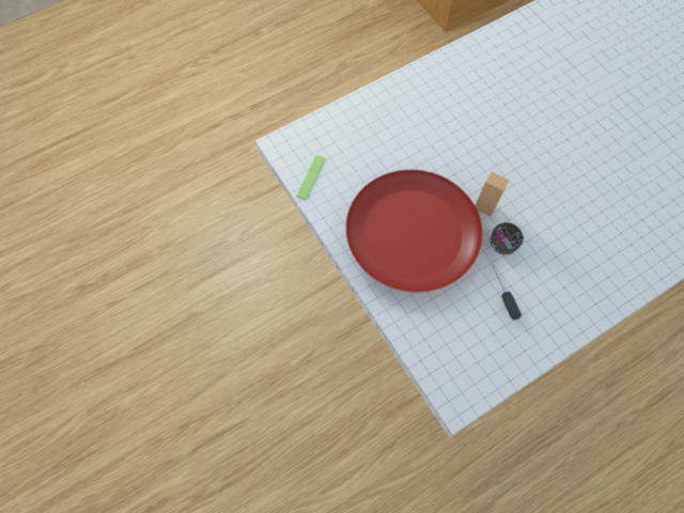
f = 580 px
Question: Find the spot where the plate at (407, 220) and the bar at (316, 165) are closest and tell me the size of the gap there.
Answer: 93 millimetres

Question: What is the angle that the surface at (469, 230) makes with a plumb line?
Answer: 60°

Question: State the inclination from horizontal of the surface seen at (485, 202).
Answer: 90°

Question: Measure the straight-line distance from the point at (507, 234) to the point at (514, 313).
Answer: 162 millimetres

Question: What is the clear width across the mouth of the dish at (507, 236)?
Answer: 53 millimetres

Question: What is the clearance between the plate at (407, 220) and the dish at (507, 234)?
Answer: 18 millimetres

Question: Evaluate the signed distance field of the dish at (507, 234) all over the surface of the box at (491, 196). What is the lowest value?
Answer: 28 millimetres

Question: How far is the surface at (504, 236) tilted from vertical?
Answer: 90°

